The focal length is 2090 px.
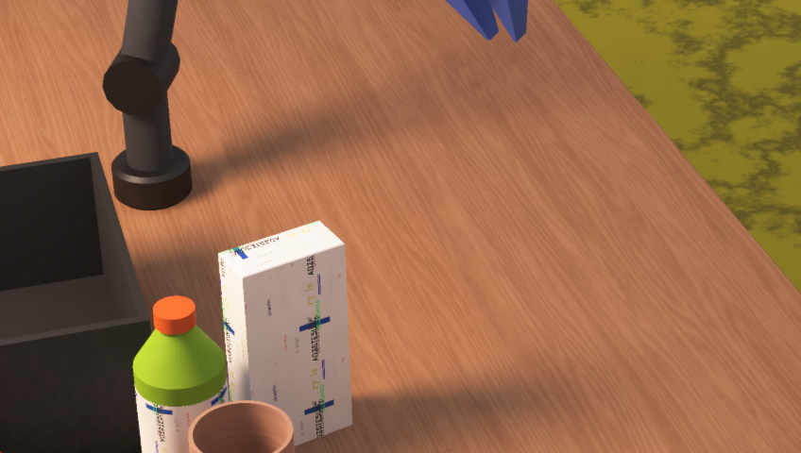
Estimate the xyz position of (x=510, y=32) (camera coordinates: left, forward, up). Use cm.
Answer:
(-9.2, 175.3, 16.3)

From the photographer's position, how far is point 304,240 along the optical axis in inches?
60.48

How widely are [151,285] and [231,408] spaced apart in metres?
0.323

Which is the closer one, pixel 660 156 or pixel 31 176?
pixel 31 176

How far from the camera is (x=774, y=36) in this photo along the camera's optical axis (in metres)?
4.018

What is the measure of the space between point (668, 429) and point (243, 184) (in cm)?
51.9

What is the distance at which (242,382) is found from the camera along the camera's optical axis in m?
1.560

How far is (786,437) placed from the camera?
5.237 feet

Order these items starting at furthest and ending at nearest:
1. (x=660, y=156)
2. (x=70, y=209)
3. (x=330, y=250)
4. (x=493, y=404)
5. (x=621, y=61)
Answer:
(x=621, y=61) → (x=660, y=156) → (x=70, y=209) → (x=493, y=404) → (x=330, y=250)

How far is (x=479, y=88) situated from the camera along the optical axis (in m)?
2.083

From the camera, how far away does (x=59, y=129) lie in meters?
2.030

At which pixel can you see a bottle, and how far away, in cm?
[176, 377], 148.3 cm

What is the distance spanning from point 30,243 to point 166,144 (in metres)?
0.178

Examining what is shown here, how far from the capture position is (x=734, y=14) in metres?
4.101

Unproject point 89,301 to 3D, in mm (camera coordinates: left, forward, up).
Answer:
(264, 1770, -64)

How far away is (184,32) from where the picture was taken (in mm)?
2202

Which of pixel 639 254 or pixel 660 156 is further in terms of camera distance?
pixel 660 156

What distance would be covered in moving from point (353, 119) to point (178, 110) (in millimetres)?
174
